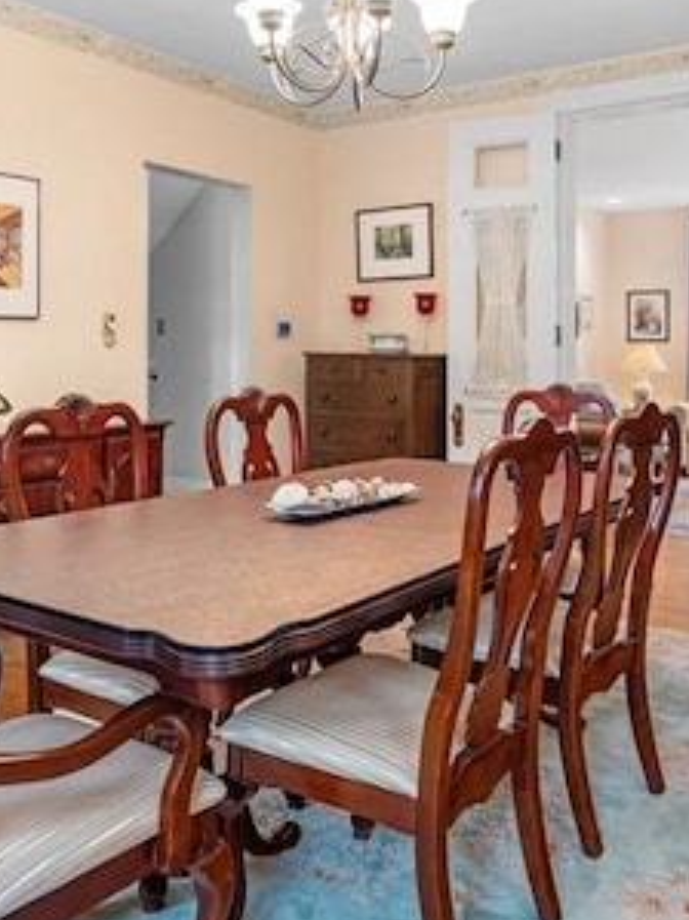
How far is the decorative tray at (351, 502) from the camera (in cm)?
226.8
